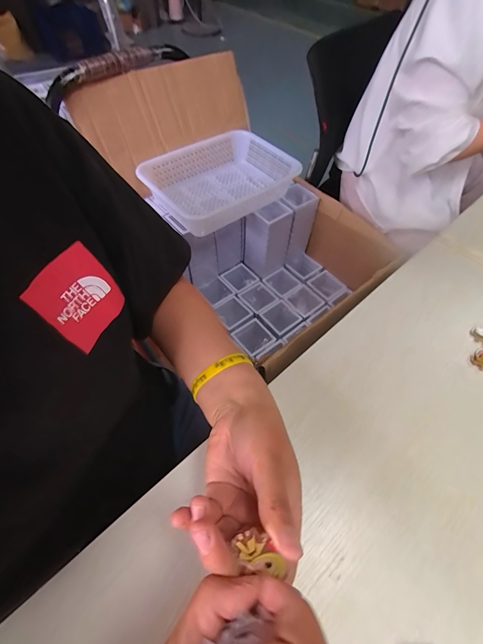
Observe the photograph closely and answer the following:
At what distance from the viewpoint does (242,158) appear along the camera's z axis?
91.7cm

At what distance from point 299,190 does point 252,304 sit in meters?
0.36

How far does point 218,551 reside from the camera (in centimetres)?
16.9

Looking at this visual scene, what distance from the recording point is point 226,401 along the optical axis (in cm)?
26.9

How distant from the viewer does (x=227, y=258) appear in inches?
37.95

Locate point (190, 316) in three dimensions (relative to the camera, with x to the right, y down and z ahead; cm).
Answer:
(-5.8, -0.6, 35.2)

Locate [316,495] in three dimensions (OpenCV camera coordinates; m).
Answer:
(0.070, 0.163, 0.288)

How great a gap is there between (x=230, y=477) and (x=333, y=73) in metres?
1.12

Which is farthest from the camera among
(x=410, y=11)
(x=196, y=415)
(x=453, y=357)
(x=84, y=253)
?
(x=410, y=11)

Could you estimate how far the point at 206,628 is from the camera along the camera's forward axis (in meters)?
0.15

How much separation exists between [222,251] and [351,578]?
851 mm

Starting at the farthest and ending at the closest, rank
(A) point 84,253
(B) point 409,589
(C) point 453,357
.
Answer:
(C) point 453,357 → (B) point 409,589 → (A) point 84,253

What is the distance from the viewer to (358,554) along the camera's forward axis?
26.5 centimetres

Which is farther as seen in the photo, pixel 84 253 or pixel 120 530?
pixel 120 530

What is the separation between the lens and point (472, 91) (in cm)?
57.6

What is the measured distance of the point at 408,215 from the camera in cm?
80.4

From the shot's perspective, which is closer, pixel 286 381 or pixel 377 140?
pixel 286 381

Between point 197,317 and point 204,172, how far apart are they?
2.200ft

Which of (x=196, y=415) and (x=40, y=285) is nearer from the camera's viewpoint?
(x=40, y=285)

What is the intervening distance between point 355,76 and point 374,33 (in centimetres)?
9.4

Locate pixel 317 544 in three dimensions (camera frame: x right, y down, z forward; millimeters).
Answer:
(66, 194, 267)

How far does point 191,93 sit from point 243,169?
0.23 m

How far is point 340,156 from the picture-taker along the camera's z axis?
2.801 feet
